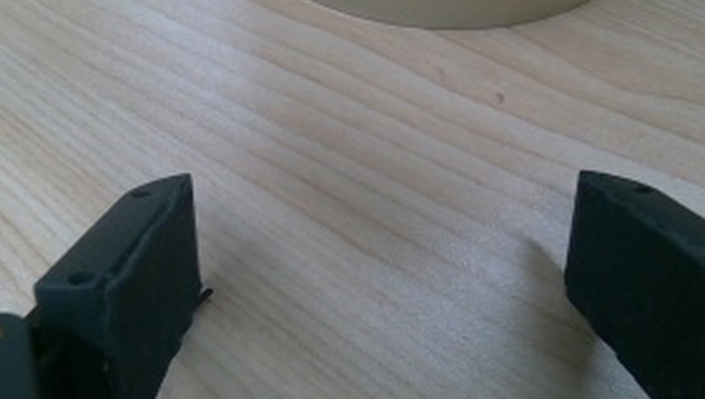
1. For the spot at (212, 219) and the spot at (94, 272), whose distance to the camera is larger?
the spot at (212, 219)
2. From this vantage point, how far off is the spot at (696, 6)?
14.2cm
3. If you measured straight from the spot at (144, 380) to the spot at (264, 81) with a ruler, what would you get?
7.9cm
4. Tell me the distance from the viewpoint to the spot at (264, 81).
12.7cm
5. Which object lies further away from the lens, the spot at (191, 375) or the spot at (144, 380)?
the spot at (191, 375)
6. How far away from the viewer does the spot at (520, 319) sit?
10.4cm
